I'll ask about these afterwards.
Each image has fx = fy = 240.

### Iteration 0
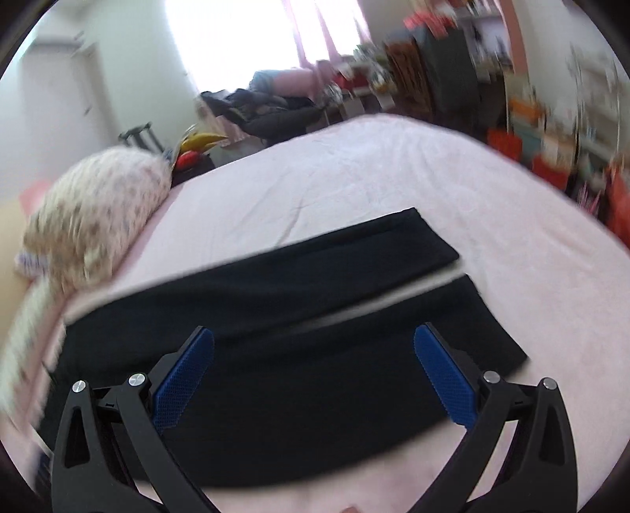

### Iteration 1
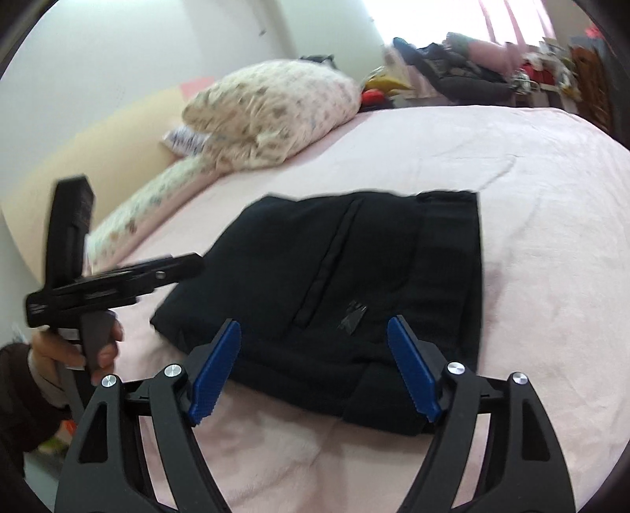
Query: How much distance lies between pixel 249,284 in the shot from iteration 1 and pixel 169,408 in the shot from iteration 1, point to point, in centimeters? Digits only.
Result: 18.2
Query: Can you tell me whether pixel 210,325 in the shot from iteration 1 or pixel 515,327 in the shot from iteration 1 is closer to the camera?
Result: pixel 515,327 in the shot from iteration 1
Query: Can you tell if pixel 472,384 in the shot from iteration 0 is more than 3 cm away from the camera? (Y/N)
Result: Y
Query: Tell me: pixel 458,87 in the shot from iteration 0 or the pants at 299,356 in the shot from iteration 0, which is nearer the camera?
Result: pants at 299,356 in the shot from iteration 0
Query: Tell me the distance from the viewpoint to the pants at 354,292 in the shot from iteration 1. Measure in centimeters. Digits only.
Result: 17.5
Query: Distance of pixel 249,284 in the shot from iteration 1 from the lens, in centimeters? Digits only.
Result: 23.0
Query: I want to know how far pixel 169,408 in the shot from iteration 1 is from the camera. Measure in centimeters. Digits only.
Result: 5.1
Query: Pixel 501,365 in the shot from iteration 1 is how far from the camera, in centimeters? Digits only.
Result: 12.1
